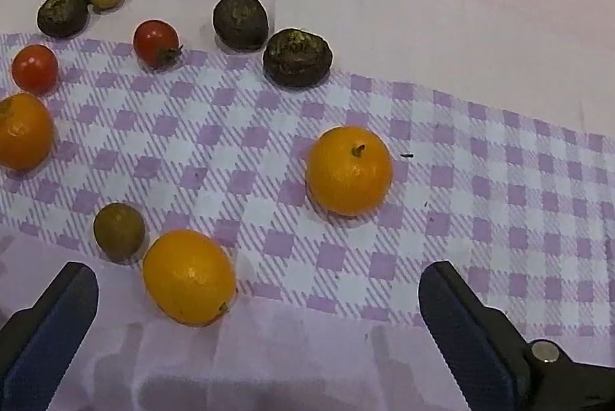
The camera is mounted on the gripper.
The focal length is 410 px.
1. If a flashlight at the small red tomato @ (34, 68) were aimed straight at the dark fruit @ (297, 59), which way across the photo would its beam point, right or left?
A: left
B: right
B
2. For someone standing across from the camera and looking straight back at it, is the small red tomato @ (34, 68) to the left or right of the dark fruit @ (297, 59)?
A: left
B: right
B
